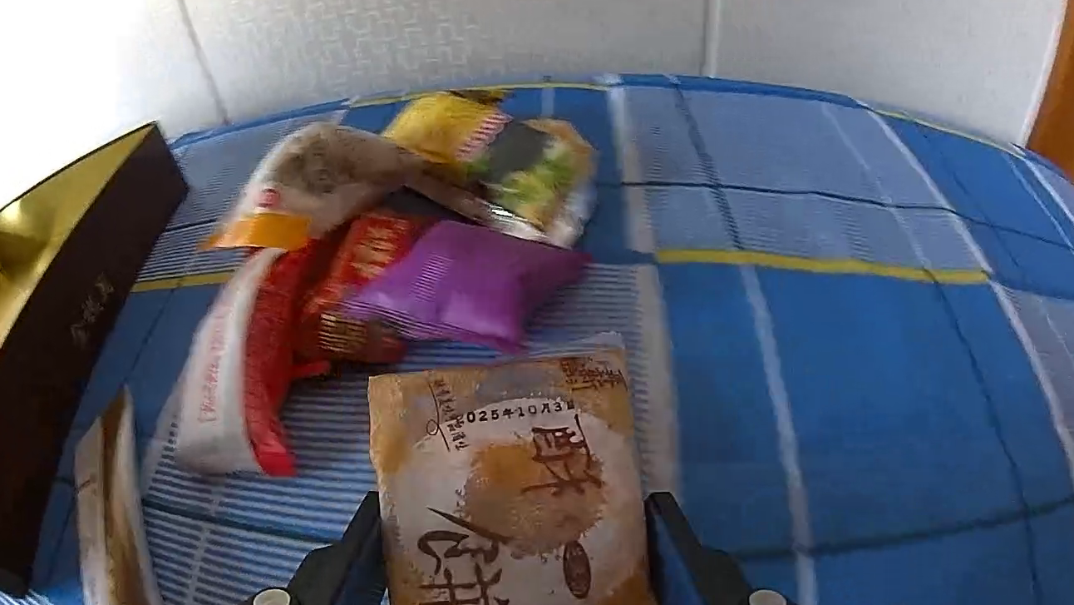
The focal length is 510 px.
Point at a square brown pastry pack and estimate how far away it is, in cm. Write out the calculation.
Position in the image: (513, 491)
Edges: (381, 517), (640, 484)
Size in the image = sqrt((640 - 381)**2 + (517 - 484)**2) = 261 px
Actual size ~ 5.5 cm
Distance from the camera = focal length * actual size / size in the image = 510 * 5.5 / 261 = 10.7 cm
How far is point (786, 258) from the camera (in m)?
0.159
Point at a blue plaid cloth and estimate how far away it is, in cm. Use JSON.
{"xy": [904, 383], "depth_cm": 12.5}
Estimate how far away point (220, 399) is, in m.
0.125
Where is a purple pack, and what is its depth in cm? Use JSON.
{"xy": [463, 283], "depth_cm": 13.4}
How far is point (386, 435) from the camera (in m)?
0.113
